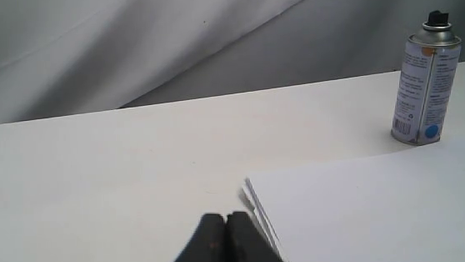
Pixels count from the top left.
1. Determine the length of the can.
Around 6.4 inches, longest side.
